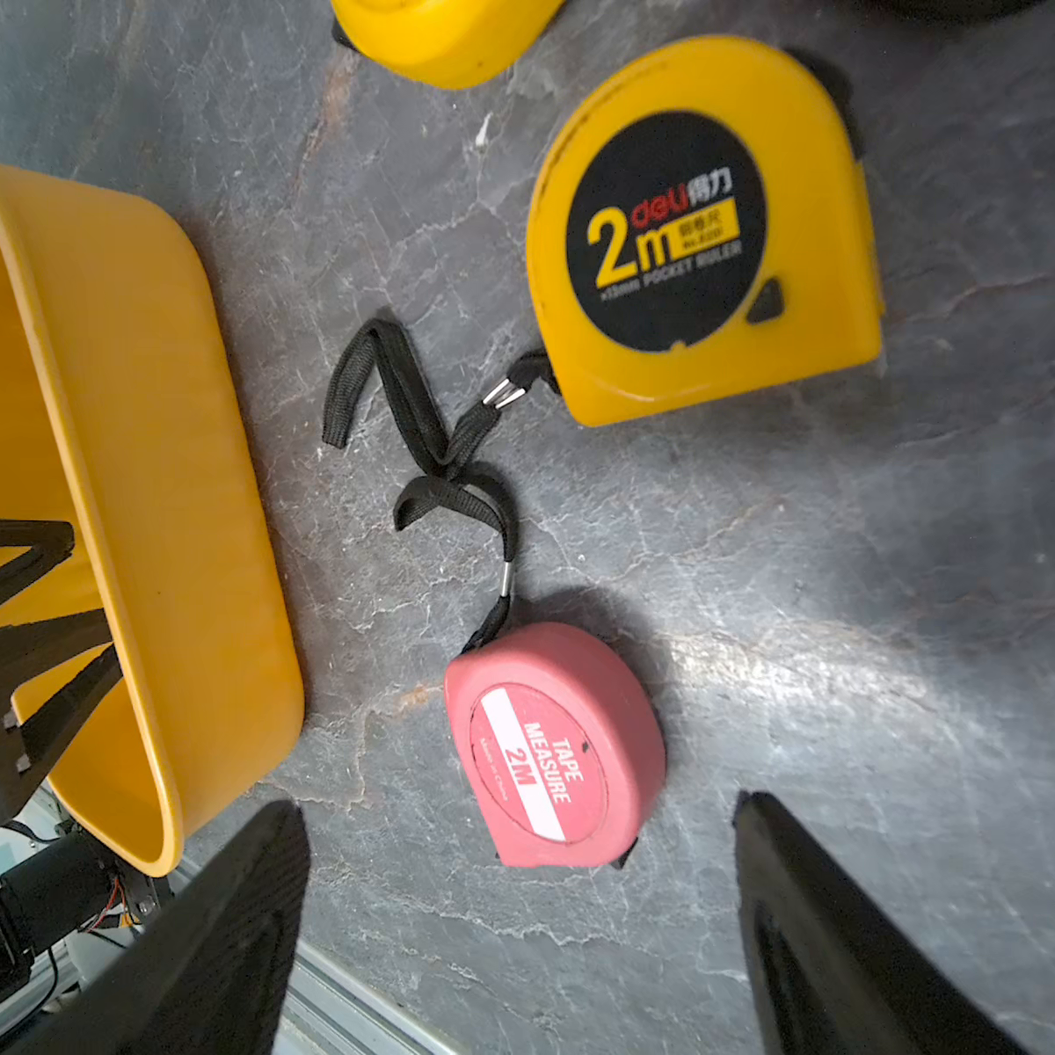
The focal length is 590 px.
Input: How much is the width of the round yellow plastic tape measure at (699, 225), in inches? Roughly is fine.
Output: 2 in
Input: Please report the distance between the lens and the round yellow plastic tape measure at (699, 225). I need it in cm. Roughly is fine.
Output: 10 cm
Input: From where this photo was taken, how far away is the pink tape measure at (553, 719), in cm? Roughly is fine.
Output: 15 cm
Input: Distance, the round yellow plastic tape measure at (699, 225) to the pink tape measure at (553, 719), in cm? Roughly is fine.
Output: 11 cm
